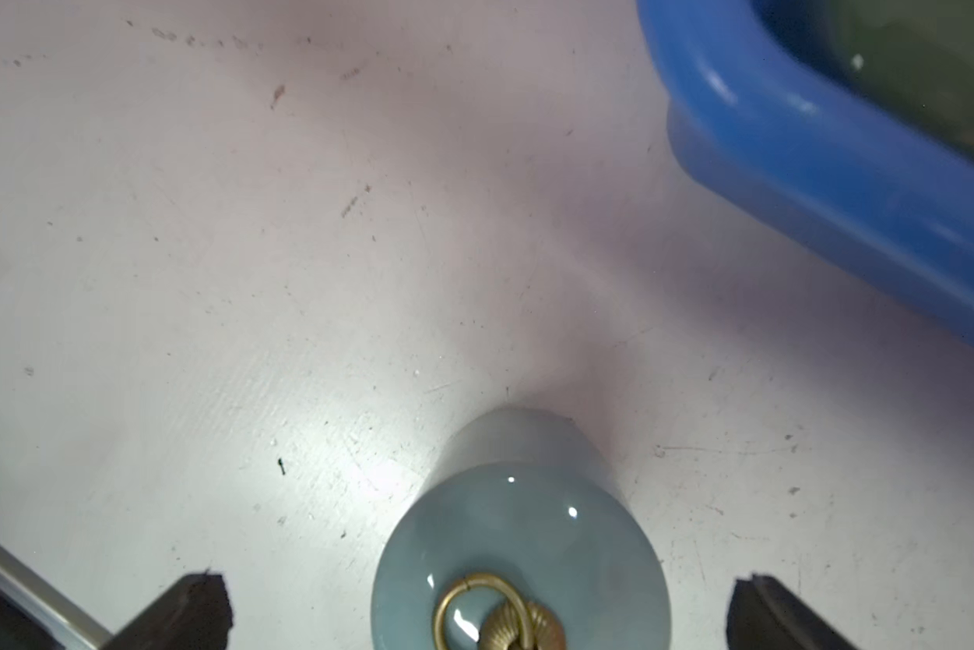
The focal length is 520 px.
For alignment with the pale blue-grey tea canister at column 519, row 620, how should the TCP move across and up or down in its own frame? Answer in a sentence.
It's 0.7 centimeters right and 3.0 centimeters down in the gripper's frame.
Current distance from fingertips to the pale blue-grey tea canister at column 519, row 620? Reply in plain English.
Straight-line range from the fingertips to the pale blue-grey tea canister at column 519, row 620: 3.5 centimeters.
